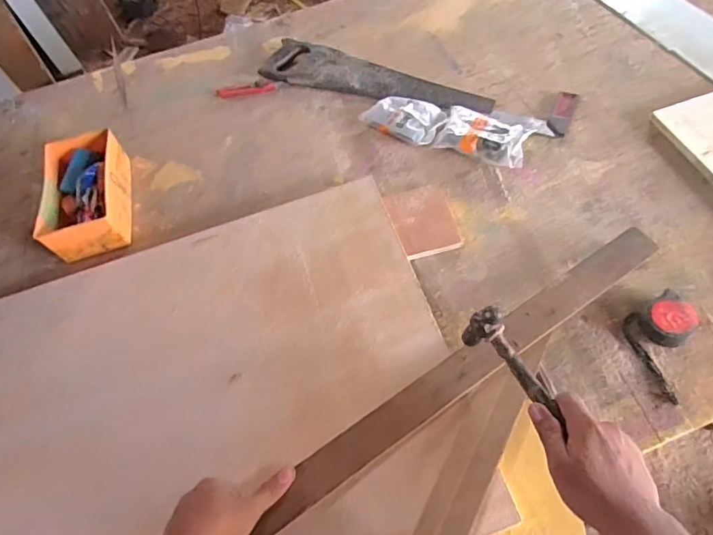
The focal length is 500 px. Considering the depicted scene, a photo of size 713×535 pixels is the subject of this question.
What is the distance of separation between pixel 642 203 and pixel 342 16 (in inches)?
35.16

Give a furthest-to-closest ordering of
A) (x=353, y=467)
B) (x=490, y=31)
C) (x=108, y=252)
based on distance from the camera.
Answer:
1. (x=490, y=31)
2. (x=108, y=252)
3. (x=353, y=467)

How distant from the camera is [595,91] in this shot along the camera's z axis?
0.96 metres

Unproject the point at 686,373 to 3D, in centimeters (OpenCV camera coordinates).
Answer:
(44.3, 14.3, 63.6)

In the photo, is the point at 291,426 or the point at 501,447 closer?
the point at 501,447

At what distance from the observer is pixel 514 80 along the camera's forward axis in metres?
1.02

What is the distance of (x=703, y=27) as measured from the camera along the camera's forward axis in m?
1.02

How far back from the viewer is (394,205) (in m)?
0.87

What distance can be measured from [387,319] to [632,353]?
34.5 cm

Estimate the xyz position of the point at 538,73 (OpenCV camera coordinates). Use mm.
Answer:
(385, -409, 1021)

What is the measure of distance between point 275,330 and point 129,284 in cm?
26.1

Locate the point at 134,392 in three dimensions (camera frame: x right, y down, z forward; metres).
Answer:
(-0.306, 0.174, 0.719)

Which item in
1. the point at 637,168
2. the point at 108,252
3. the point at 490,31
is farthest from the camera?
the point at 490,31

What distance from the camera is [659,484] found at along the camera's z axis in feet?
4.15

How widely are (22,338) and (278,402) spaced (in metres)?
0.42

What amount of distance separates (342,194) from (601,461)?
1.941ft

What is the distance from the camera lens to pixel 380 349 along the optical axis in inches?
27.24

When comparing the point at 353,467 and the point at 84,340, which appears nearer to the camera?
the point at 353,467

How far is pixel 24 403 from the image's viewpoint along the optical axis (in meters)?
0.74

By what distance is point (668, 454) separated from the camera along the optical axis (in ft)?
4.30

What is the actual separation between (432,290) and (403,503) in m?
0.31

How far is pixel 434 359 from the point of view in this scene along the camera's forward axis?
0.67 m

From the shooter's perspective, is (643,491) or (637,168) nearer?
(643,491)
